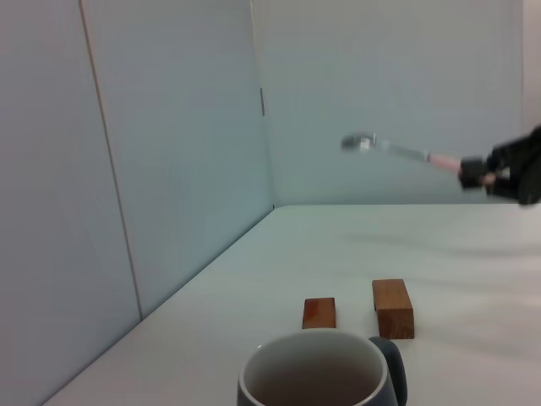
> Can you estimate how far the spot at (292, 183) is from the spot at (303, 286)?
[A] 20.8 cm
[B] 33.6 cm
[B] 33.6 cm
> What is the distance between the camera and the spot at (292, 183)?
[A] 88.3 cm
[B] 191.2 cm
[A] 88.3 cm
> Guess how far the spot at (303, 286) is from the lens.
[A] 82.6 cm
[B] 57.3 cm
[B] 57.3 cm
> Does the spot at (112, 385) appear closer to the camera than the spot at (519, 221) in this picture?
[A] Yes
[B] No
[A] Yes
